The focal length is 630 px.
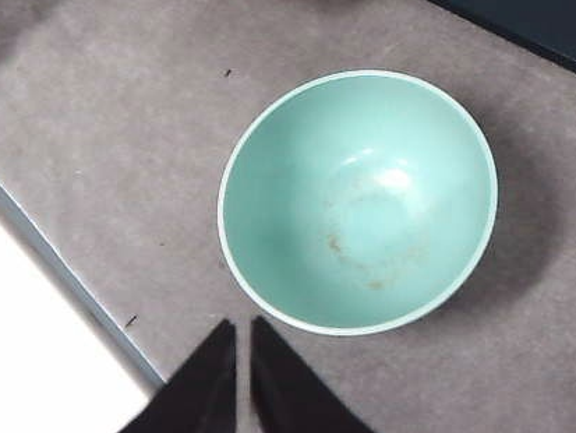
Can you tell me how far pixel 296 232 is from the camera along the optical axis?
0.33m

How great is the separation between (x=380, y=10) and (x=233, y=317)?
0.19 metres

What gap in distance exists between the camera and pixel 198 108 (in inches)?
14.96

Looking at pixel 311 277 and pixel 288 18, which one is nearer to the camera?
pixel 311 277

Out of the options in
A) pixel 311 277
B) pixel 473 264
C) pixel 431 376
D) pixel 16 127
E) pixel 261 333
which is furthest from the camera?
pixel 16 127

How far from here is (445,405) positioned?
0.940ft

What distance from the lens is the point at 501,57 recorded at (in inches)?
12.96

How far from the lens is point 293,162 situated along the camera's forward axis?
0.32 m

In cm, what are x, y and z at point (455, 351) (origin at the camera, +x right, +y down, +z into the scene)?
(7.4, 6.0, 29.2)

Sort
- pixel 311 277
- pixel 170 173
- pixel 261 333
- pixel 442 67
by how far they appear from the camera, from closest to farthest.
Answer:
pixel 261 333 → pixel 311 277 → pixel 442 67 → pixel 170 173

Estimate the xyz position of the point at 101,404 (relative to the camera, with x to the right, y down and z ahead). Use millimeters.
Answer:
(-99, 100, 333)

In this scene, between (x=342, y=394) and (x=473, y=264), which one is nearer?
(x=473, y=264)

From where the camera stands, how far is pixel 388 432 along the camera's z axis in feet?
0.95

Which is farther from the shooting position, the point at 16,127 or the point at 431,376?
the point at 16,127

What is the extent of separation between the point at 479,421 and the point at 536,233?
8.7cm

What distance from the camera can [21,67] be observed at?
0.44m

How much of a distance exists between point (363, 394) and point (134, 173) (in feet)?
0.61

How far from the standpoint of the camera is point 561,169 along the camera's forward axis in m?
0.30

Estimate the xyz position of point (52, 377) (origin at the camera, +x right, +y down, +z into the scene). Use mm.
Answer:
(-131, 90, 347)

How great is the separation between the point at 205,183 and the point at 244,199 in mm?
64

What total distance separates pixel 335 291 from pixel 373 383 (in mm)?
45

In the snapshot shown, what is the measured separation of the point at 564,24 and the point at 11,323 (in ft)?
1.12

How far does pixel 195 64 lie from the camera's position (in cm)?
39.1
